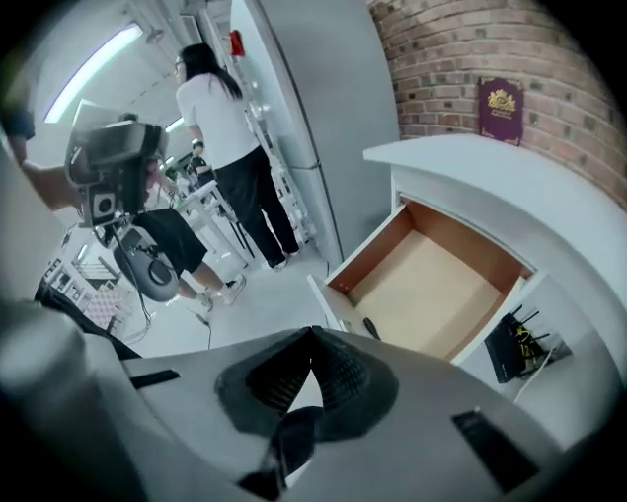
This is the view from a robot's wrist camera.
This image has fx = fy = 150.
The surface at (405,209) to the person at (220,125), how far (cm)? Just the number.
89.1
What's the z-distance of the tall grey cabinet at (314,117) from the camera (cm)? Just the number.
44.0
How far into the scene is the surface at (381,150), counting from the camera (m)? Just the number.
0.250
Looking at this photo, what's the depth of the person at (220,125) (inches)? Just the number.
21.4
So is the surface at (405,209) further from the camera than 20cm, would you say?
yes
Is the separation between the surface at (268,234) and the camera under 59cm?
no
